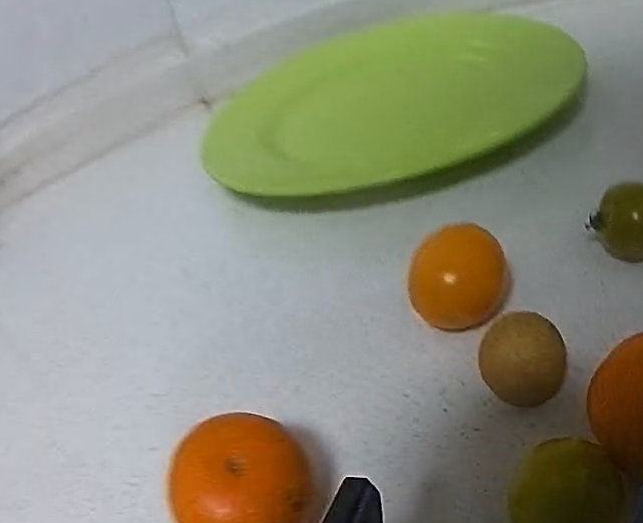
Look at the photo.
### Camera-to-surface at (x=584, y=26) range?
38.7cm

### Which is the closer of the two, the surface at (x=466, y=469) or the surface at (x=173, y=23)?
The surface at (x=466, y=469)

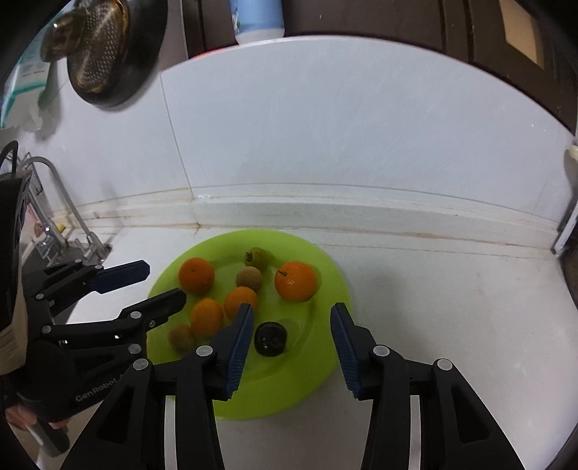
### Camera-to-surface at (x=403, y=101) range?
17.8cm

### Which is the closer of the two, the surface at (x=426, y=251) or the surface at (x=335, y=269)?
The surface at (x=335, y=269)

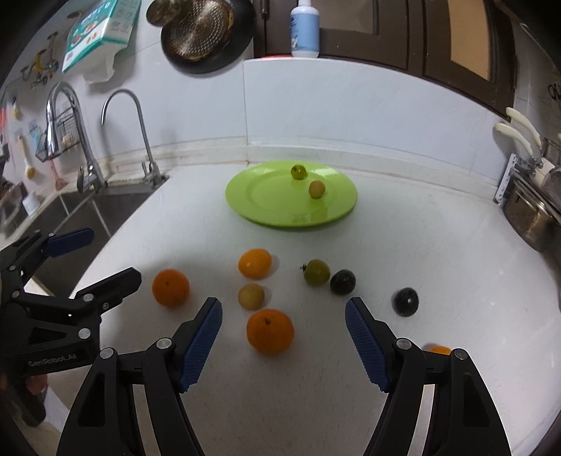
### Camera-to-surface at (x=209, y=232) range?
29.7cm

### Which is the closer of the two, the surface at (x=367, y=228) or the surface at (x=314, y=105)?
The surface at (x=367, y=228)

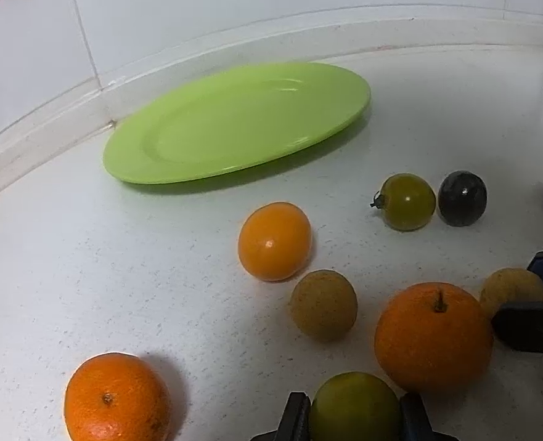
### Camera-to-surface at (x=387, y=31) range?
43.8cm

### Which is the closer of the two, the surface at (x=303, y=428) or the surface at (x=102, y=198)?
The surface at (x=303, y=428)

